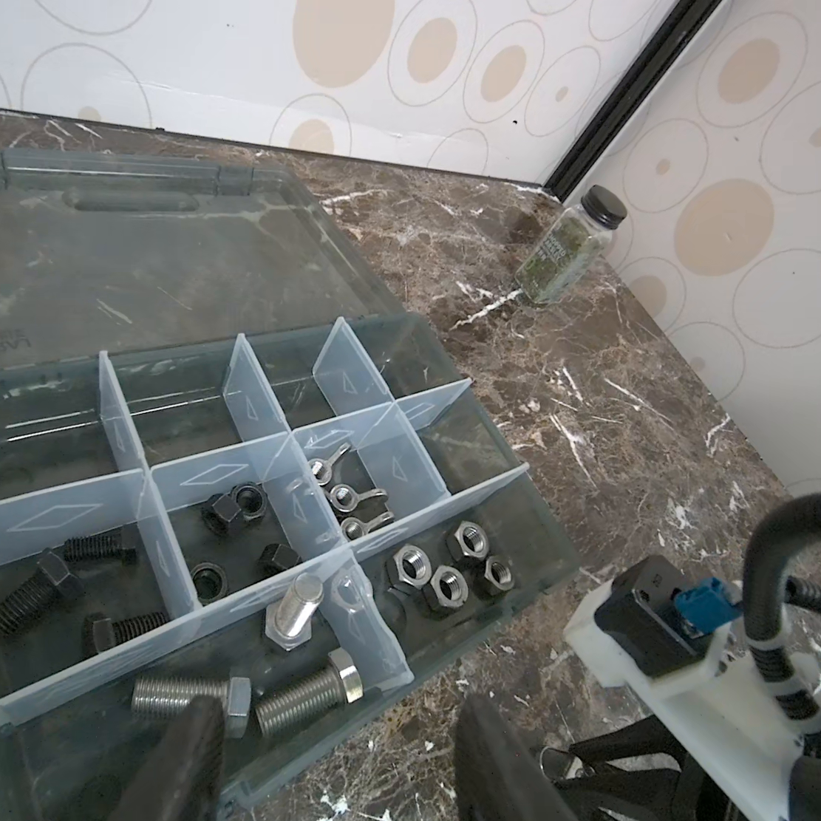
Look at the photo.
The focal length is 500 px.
Which way should I jog the tool to line it up with the grey plastic organizer box located at (x=75, y=272), left or right? -> Left
Must the jaws be moved left so they line up with the dark screw located at (x=50, y=586)? -> Yes
To aim straight at the grey plastic organizer box located at (x=75, y=272), how far up or down in the gripper frame should the gripper travel in cm? -> Up 3.5 centimeters
